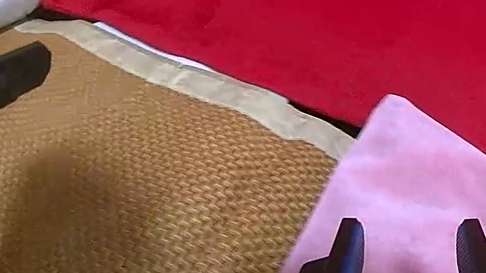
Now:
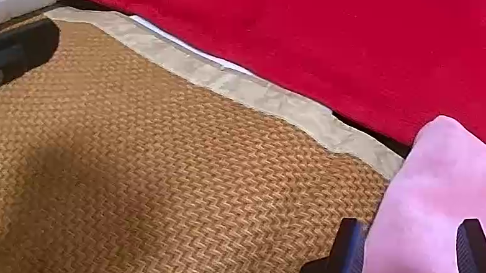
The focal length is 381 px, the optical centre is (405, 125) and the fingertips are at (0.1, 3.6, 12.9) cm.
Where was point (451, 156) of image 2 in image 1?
[396, 133]
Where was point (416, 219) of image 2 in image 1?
[356, 198]
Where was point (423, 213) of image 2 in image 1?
[364, 191]
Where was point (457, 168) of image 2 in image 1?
[403, 146]
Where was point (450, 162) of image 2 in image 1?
[396, 140]
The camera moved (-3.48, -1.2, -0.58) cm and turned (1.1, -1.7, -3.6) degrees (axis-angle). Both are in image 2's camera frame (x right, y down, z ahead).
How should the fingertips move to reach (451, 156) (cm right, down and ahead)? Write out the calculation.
Same point in image 1: (396, 133)
Lens distortion: small
Corrected for the turn = (396, 133) rotated by (-1.1, 1.7, 3.6) degrees = (407, 140)
Shift in x = 407 - 451 = -44 px
Pixels from centre = 407 - 405 = 2 px
Depth = (focal length * move right - pixels from centre * move ahead) / shift = (381 * (-3.48) - 2 * (-0.58)) / (-44) = (-1325.88 - (-1.16)) / (-44) = -1324.72 / (-44) = 30.1 cm
Right of the camera = (x - centre x) * depth / focal length = (451 - 405) * 30.1 / 381 = 3.6 cm
Down from the camera = (y - centre y) * depth / focal length = (156 - 125) * 30.1 / 381 = 2.4 cm
Offset = (right, down, depth) - fingertips = (3.6, 2.4, 30.1) - (0.1, 3.6, 12.9) = (3.5, -1.2, 17.2) cm
Would the fingertips close on that exact spot? no
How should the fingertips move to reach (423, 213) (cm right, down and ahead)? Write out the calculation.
Same point in image 1: (364, 191)
Lens distortion: small
Corrected for the turn = (364, 191) rotated by (-1.1, 1.7, 3.6) degrees = (371, 196)
Shift in x = 371 - 423 = -52 px
Pixels from centre = 371 - 405 = -34 px
Depth = (focal length * move right - pixels from centre * move ahead) / shift = (381 * (-3.48) - (-34) * (-0.58)) / (-52) = (-1325.88 - 19.72) / (-52) = -1345.6 / (-52) = 25.9 cm
Right of the camera = (x - centre x) * depth / focal length = (423 - 405) * 25.9 / 381 = 1.2 cm
Down from the camera = (y - centre y) * depth / focal length = (213 - 125) * 25.9 / 381 = 6.0 cm
Offset = (right, down, depth) - fingertips = (1.2, 6.0, 25.9) - (0.1, 3.6, 12.9) = (1.1, 2.4, 13.0) cm
Would the fingertips close on that exact spot? no
